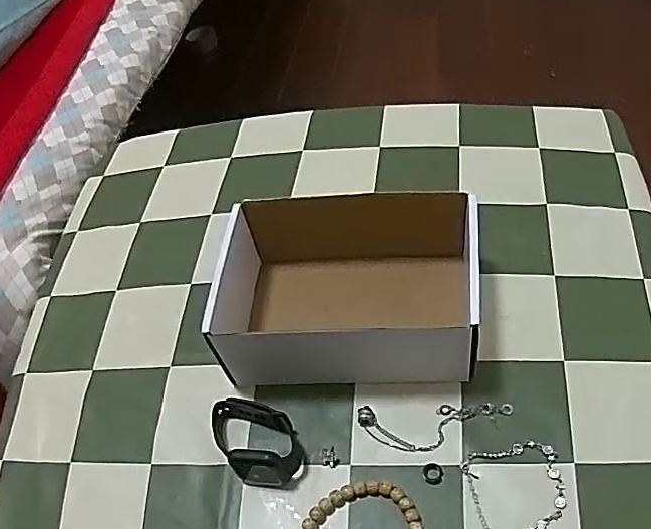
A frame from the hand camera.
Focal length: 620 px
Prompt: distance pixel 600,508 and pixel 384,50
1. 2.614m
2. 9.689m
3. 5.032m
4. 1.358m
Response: 4

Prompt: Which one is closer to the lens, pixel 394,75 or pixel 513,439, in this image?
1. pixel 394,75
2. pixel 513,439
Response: 2

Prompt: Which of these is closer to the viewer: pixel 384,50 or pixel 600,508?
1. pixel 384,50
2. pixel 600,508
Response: 2

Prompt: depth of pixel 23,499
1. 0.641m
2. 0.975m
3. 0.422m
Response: 3

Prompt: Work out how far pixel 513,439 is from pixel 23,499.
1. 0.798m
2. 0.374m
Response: 2

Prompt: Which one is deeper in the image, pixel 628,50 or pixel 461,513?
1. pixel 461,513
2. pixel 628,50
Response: 2

